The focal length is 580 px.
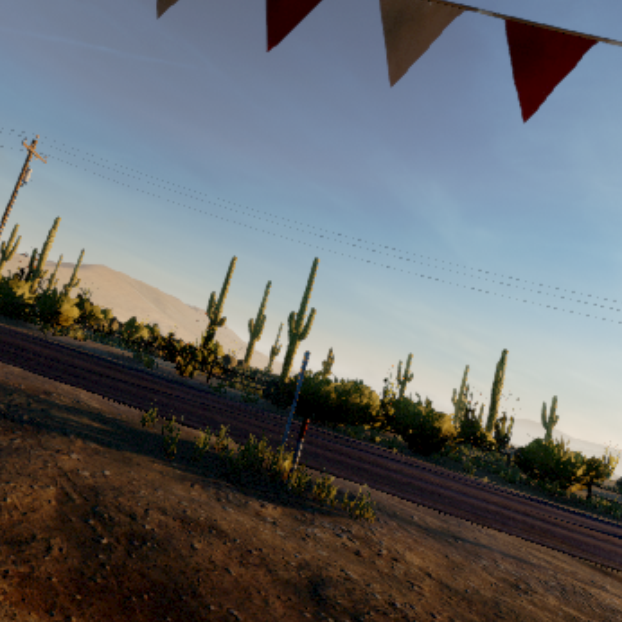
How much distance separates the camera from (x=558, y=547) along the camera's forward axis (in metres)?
10.6

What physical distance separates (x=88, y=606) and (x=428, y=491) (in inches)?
368

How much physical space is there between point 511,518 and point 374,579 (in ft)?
23.4

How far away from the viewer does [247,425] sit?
42.9ft

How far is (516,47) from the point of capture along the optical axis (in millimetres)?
2272

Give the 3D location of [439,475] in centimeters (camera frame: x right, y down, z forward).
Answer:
(301, 397, 1618)

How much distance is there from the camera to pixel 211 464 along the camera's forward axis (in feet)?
26.7

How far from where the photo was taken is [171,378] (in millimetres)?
20138

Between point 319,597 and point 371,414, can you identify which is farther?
point 371,414

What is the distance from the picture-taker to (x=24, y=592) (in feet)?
10.9

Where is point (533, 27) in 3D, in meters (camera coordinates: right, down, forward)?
(0.84, -1.11, 2.28)

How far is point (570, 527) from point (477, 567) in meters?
7.37

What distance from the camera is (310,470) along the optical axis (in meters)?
10.3

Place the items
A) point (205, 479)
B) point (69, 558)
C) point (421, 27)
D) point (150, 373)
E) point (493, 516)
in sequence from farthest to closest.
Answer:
1. point (150, 373)
2. point (493, 516)
3. point (205, 479)
4. point (69, 558)
5. point (421, 27)

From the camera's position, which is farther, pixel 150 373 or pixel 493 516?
pixel 150 373

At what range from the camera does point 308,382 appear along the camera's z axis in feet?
71.8

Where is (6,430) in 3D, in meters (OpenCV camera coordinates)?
(-3.41, 1.33, 6.18)

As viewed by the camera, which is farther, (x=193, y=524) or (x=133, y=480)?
(x=133, y=480)

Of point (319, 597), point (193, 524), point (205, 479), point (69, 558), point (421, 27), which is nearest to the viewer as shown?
point (421, 27)

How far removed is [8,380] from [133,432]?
2.39 m

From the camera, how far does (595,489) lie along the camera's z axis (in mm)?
35705

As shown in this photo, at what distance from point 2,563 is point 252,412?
42.8 ft

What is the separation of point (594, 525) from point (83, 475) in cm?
1422
